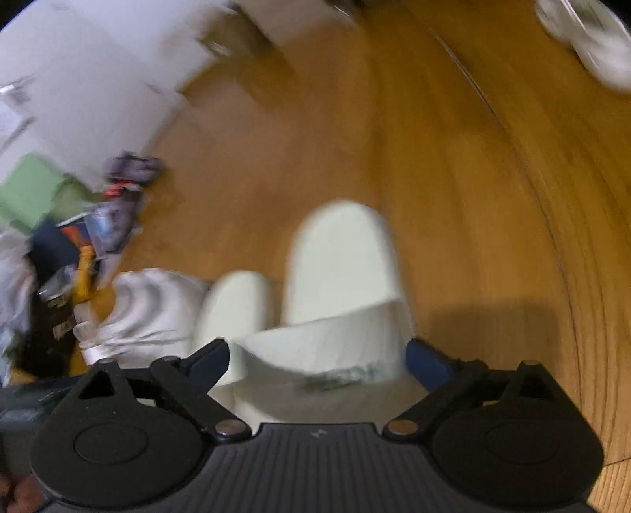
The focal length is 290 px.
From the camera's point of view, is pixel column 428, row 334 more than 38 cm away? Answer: no
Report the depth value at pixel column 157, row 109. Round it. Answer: 142 cm
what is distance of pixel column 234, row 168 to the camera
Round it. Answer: 48 cm
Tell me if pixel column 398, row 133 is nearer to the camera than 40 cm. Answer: yes
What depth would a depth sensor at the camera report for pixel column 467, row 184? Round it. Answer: 22 cm
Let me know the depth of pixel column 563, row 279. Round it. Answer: 14 cm
